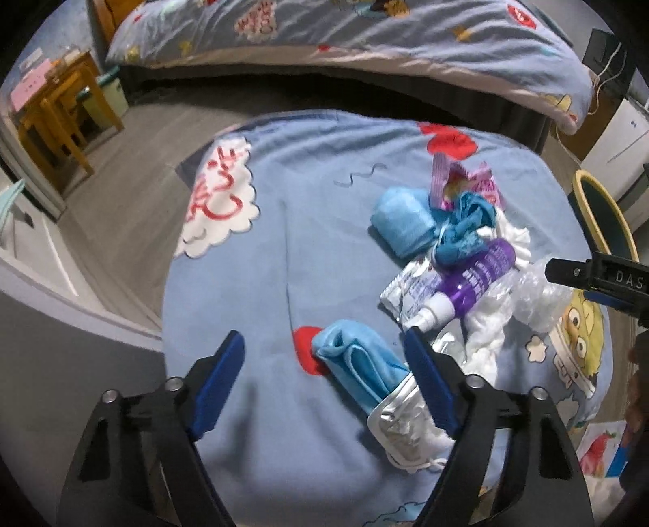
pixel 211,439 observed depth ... 13.3 cm
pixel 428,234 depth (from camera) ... 18.0 cm
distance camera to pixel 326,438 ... 13.9 cm
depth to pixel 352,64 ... 42.2 cm
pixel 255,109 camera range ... 66.8 cm
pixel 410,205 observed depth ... 18.5 cm
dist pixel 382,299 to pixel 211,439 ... 16.5 cm
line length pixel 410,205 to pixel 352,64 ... 47.3 cm
